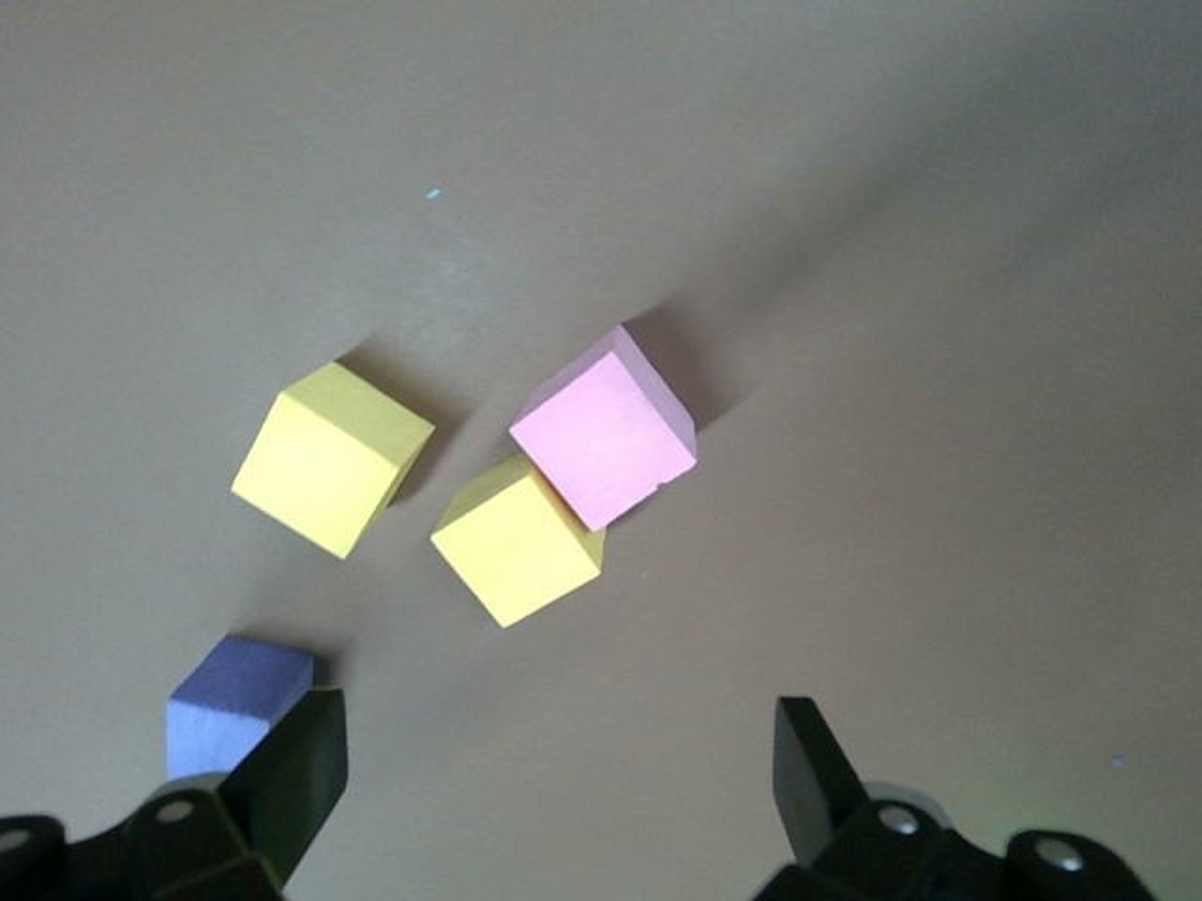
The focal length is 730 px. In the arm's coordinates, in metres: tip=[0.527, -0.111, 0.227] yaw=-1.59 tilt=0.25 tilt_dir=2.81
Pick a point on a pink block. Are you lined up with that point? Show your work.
Pink block: at (603, 427)
Going straight down, the gripper lands at: (612, 470)
Offset right in the picture ≈ -0.003 m
Offset up in the picture ≈ 0.021 m
Picture right, in the arm's axes = (cos(yaw), sin(yaw)) = (cos(-1.59), sin(-1.59)) = (-0.019, -1.000)
Picture up, in the arm's axes = (-sin(yaw), cos(yaw)) = (1.000, -0.019)
Move = offset right × picture right + offset up × picture up = -0.003 × (-0.019, -1.000) + 0.021 × (1.000, -0.019) = (0.021, 0.003) m
New position = tip + move = (0.527, -0.111) + (0.021, 0.003) = (0.548, -0.108) m
Length of the move = √(0.021² + 0.003²) = 0.021 m
Lined up (within 0.02 m)? 0.021 ≥ 0.02, so no
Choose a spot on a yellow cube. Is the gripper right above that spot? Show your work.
Yellow cube: at (335, 449)
Going straight down, the gripper lands at: (612, 470)
Offset right in the picture ≈ -0.128 m
Offset up in the picture ≈ 0.011 m
Picture right, in the arm's axes = (cos(yaw), sin(yaw)) = (cos(-1.59), sin(-1.59)) = (-0.019, -1.000)
Picture up, in the arm's axes = (-sin(yaw), cos(yaw)) = (1.000, -0.019)
Move = offset right × picture right + offset up × picture up = -0.128 × (-0.019, -1.000) + 0.011 × (1.000, -0.019) = (0.013, 0.128) m
New position = tip + move = (0.527, -0.111) + (0.013, 0.128) = (0.540, 0.017) m
Length of the move = √(0.013² + 0.128²) = 0.129 m
Lined up (within 0.02 m)? 0.129 ≥ 0.02, so no
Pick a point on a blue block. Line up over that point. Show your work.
Blue block: at (248, 684)
Going straight down, the gripper lands at: (612, 470)
Offset right in the picture ≈ -0.215 m
Offset up in the picture ≈ -0.141 m
Picture right, in the arm's axes = (cos(yaw), sin(yaw)) = (cos(-1.59), sin(-1.59)) = (-0.019, -1.000)
Picture up, in the arm's axes = (-sin(yaw), cos(yaw)) = (1.000, -0.019)
Move = offset right × picture right + offset up × picture up = -0.215 × (-0.019, -1.000) + (-0.141) × (1.000, -0.019) = (-0.137, 0.218) m
New position = tip + move = (0.527, -0.111) + (-0.137, 0.218) = (0.390, 0.107) m
Length of the move = √((-0.137)² + 0.218²) = 0.257 m
Lined up to begin with (within 0.02 m)? 0.257 ≥ 0.02, so no
